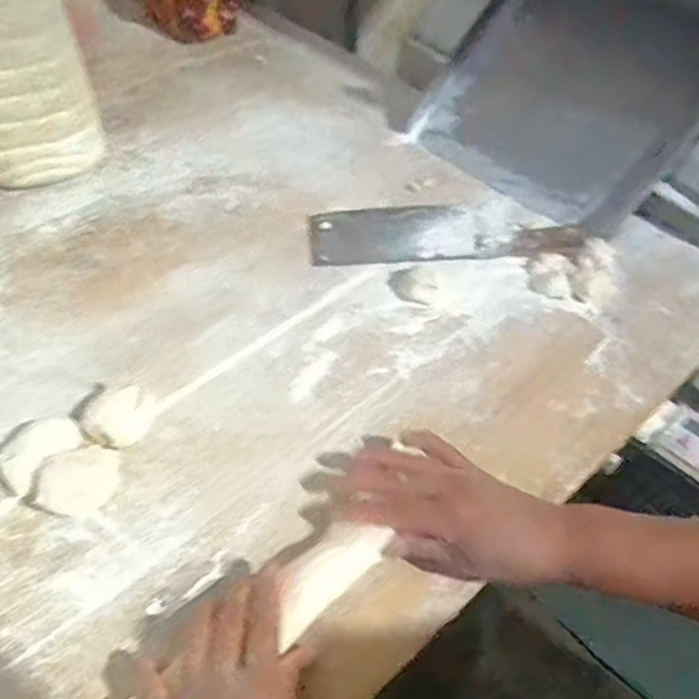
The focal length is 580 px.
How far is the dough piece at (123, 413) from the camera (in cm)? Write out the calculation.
Opposite edges: (76, 414), (159, 413)
Actual span across the line of sight ≈ 6.9 cm
Span in pixels = √((159 - 76)² + (414 - 413)²) = 83 px
Distance = focal length × actual span / span in pixels = 580 × 6.9 / 83 = 48.2 cm
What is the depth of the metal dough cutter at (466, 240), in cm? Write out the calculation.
Opposite edges: (309, 242), (583, 229)
Actual span across the line of sight ≈ 30.4 cm
Span in pixels = √((583 - 309)² + (242 - 229)²) = 274 px
Distance = focal length × actual span / span in pixels = 580 × 30.4 / 274 = 64.4 cm
